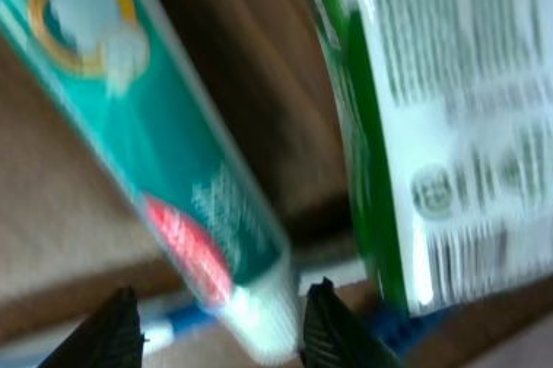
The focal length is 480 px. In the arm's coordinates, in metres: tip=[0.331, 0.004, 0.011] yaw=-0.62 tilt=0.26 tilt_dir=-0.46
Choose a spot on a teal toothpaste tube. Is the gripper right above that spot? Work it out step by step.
Teal toothpaste tube: pixel (123, 83)
Where the gripper would land: (221, 310)
Error right in the image: about -0.016 m
Error up in the image: about 0.048 m
Image right, in the arm's axes = (cos(yaw), sin(yaw)) = (cos(-0.62), sin(-0.62)) = (0.814, -0.581)
Image up, in the arm's axes = (-sin(yaw), cos(yaw)) = (0.581, 0.814)
Move = error right * image right + error up * image up = -0.016 * (0.814, -0.581) + 0.048 * (0.581, 0.814) = (0.015, 0.048) m
New position = tip + move = (0.331, 0.004) + (0.015, 0.048) = (0.346, 0.052) m
Distance to move = sqrt(0.015^2 + 0.048^2) = 0.050 m
Lined up (within 0.02 m)? 0.050 >= 0.02, so no
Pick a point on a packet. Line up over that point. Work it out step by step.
Packet: pixel (474, 98)
Where the gripper would land: (221, 310)
Error right in the image: about 0.040 m
Error up in the image: about 0.046 m
Image right, in the arm's axes = (cos(yaw), sin(yaw)) = (cos(-0.62), sin(-0.62)) = (0.814, -0.581)
Image up, in the arm's axes = (-sin(yaw), cos(yaw)) = (0.581, 0.814)
Move = error right * image right + error up * image up = 0.040 * (0.814, -0.581) + 0.046 * (0.581, 0.814) = (0.059, 0.014) m
New position = tip + move = (0.331, 0.004) + (0.059, 0.014) = (0.390, 0.018) m
Distance to move = sqrt(0.059^2 + 0.014^2) = 0.061 m
Lined up before the move (within 0.02 m)? 0.061 >= 0.02, so no
